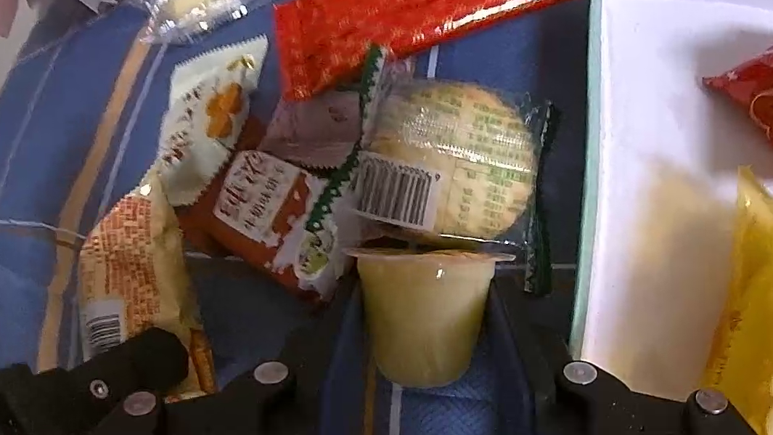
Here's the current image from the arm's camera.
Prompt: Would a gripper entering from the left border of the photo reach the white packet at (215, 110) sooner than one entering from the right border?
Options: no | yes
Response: yes

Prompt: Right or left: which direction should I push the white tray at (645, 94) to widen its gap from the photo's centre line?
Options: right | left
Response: right

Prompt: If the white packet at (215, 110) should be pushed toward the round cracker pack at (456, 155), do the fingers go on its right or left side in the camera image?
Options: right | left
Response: left

